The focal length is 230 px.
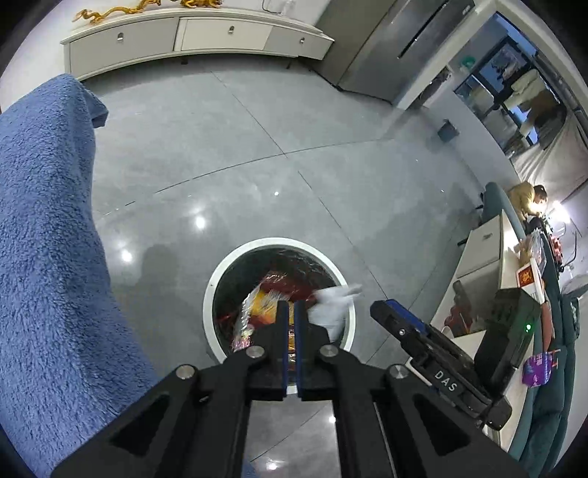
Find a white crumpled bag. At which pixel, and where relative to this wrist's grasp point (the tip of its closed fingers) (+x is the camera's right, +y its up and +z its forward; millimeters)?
(333, 303), offset (52, -33, 133)

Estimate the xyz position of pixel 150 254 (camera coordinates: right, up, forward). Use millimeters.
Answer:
(-371, -18, 516)

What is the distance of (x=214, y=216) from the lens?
0.63 metres

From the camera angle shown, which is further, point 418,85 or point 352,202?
point 418,85

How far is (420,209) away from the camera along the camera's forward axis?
113.6 cm

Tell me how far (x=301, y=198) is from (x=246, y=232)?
0.25 meters

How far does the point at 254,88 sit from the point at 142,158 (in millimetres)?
779

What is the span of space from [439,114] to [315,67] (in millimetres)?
2418

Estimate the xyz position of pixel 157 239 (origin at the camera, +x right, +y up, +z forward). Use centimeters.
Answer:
(-36.4, 2.4, 54.0)

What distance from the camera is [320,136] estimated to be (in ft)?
3.37

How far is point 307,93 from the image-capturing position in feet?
3.99

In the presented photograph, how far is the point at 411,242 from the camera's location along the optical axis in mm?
965

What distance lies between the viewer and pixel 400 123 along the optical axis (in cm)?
172.3

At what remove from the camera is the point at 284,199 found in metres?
0.76

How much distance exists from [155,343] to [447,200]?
1.92m

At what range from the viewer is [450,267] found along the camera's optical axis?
3.461 ft

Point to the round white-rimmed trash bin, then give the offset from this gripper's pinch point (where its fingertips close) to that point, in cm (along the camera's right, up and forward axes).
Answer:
[221,279], offset (-10.1, -1.2, 18.4)

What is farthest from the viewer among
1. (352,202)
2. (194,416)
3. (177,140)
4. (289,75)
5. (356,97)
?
(356,97)

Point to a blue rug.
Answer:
(44,228)

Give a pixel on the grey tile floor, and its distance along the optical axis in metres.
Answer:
(257, 147), 0.823 metres

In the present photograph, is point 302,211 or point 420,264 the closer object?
point 302,211
